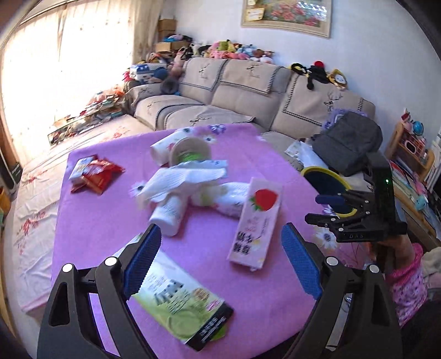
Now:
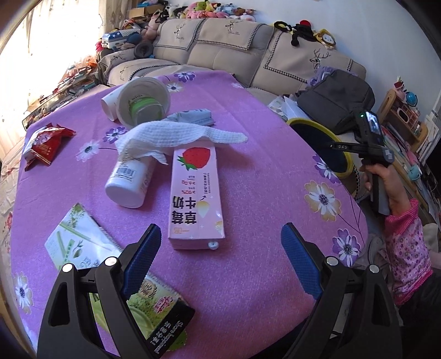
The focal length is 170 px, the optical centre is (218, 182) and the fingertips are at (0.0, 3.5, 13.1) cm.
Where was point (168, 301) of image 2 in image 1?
[216, 303]
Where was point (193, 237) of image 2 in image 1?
[243, 263]
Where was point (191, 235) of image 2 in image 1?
[243, 261]
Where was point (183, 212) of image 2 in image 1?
[242, 244]
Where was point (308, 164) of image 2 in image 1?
[317, 210]
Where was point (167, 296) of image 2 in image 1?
[216, 299]
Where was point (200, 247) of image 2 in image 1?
[244, 269]
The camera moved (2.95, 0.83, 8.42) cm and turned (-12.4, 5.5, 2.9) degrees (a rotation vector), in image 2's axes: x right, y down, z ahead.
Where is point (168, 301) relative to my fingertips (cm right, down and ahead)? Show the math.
Match in image 1: (216, 303)
Lens distortion: too large to triangulate
Estimated depth ≈ 11.3 cm
Right of the camera ≈ -4.3 cm
Down from the camera ≈ 10.1 cm
From the fingertips = (right, down, depth) − fingertips = (-4.3, 10.1, 11.3) − (0.0, 3.5, 13.1) = (-4.3, 6.6, -1.8) cm
Between the fingers? no
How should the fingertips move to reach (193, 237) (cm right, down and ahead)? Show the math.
Match in image 1: (243, 263)
Lens distortion: too large to triangulate
Estimated depth ≈ 13.5 cm
Right of the camera ≈ -2.1 cm
Down from the camera ≈ 4.6 cm
From the fingertips = (right, down, depth) − fingertips = (-2.1, 4.6, 13.5) − (0.0, 3.5, 13.1) = (-2.1, 1.1, 0.4) cm
Between the fingers? maybe
